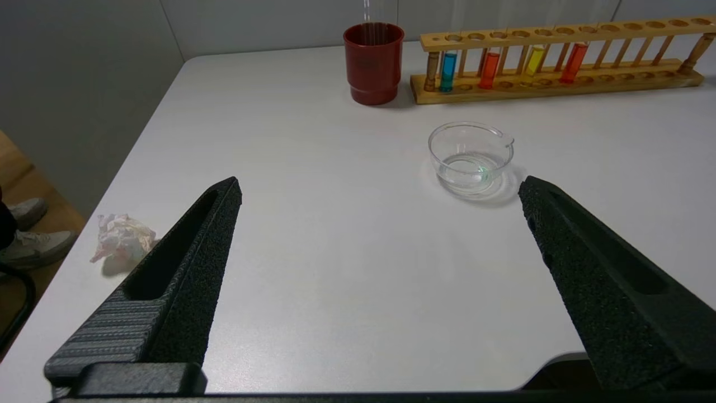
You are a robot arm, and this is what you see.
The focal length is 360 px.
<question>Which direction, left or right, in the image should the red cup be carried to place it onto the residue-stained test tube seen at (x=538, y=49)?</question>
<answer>Right</answer>
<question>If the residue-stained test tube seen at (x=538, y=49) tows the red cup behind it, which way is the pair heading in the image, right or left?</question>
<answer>Right</answer>
